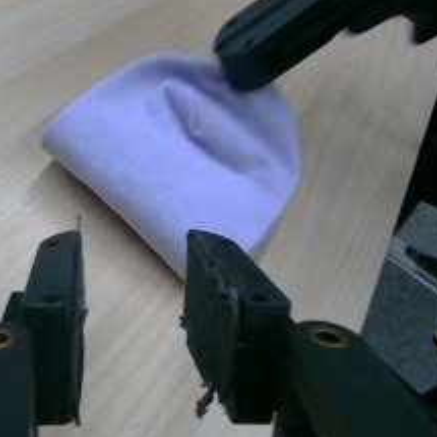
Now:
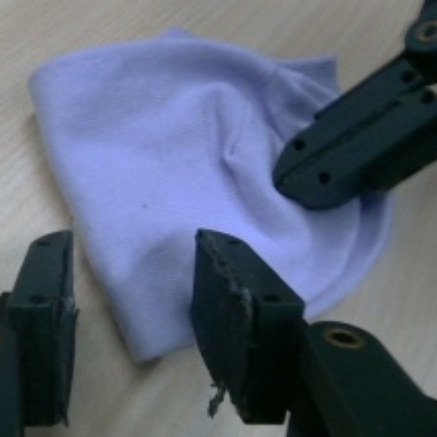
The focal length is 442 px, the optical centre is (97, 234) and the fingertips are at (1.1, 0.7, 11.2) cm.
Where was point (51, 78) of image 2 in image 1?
[59, 132]
